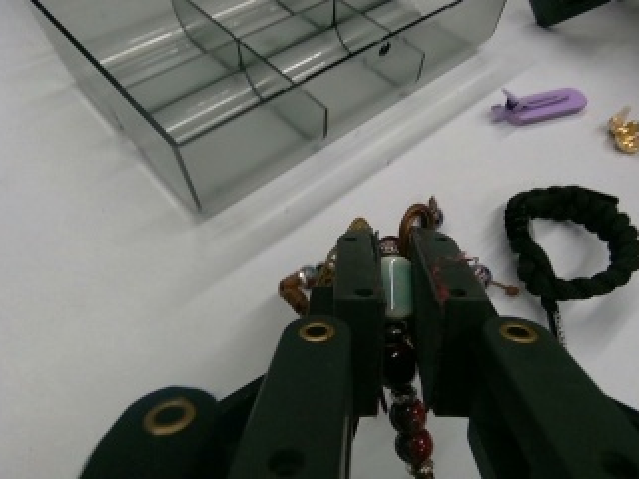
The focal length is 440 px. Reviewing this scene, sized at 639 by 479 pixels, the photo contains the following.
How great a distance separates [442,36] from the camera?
7.57 inches

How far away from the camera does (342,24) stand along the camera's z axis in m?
0.24

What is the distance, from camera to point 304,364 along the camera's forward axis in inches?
2.53

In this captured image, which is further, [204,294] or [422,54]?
[422,54]

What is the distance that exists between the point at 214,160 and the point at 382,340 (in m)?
0.10

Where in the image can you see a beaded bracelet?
(396,286)

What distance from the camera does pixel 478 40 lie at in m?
0.22

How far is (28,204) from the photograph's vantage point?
18.0cm

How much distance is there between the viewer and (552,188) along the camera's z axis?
0.17m

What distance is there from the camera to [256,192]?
183 millimetres

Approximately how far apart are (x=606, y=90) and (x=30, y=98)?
0.29m

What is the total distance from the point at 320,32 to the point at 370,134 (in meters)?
0.07

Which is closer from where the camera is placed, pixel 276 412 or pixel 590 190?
pixel 276 412

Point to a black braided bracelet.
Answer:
[626, 240]

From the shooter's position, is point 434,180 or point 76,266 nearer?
point 76,266

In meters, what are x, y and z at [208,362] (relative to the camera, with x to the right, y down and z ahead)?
(-0.036, 0.041, 0.146)

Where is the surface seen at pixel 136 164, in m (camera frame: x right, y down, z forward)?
(-0.078, -0.032, 0.191)

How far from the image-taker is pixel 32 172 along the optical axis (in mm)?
189

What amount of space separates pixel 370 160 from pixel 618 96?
0.474 ft
